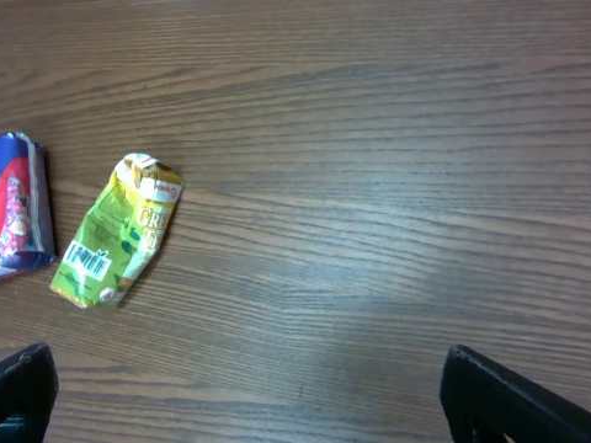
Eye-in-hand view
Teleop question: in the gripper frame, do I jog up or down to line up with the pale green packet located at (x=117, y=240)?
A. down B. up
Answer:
A
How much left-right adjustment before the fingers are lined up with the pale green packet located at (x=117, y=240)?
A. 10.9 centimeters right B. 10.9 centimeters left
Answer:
B
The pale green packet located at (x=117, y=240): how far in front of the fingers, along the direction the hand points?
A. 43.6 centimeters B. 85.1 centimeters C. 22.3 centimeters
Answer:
C
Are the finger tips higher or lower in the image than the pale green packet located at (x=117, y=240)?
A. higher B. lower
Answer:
B
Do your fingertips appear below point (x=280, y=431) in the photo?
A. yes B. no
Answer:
B
